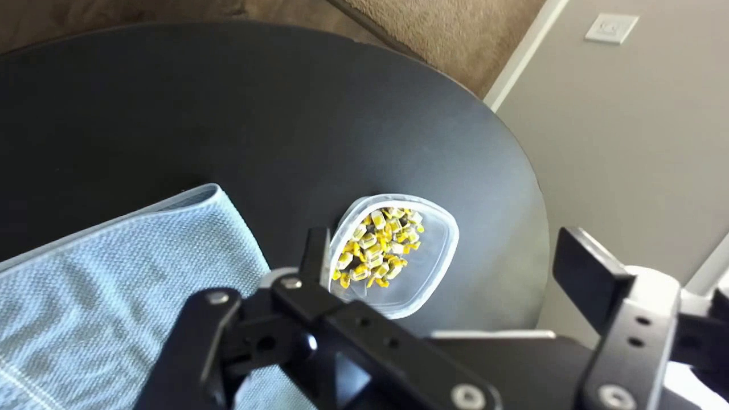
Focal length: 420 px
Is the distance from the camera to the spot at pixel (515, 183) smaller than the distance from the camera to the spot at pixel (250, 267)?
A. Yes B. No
B
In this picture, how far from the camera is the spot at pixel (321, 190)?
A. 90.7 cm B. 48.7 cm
B
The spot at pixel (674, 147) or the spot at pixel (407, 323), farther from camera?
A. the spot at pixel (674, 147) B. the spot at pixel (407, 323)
A
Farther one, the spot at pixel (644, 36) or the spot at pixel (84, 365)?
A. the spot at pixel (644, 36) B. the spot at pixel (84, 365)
A
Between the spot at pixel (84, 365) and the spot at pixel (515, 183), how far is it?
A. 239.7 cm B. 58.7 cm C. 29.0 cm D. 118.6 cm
B
